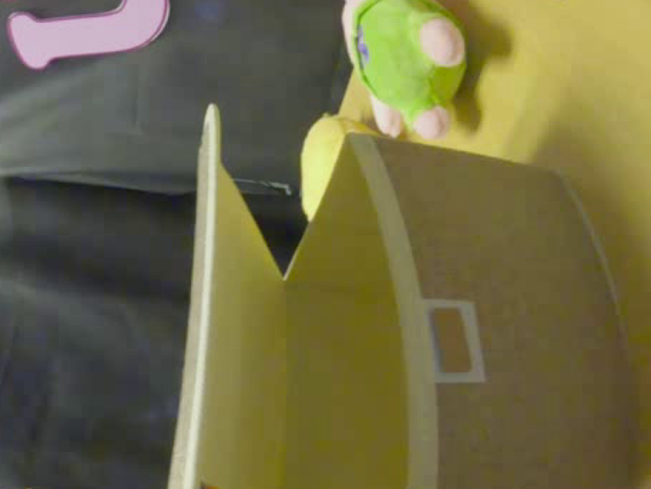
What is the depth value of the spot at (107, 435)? 25.7 in
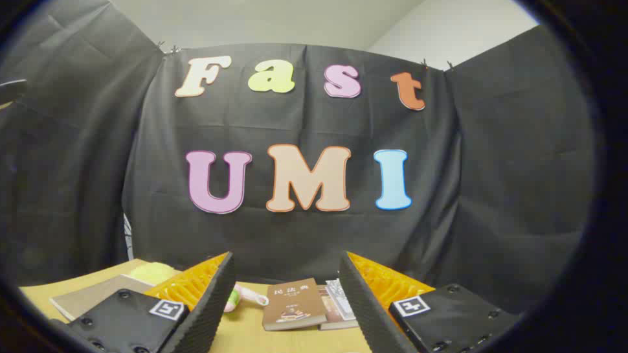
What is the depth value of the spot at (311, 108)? 39.7 in
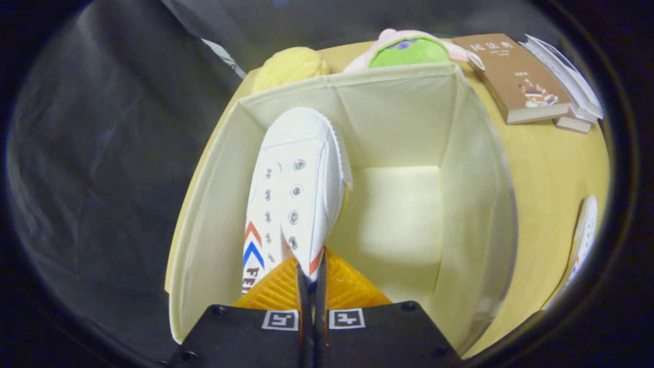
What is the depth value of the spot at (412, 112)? 6.1 in
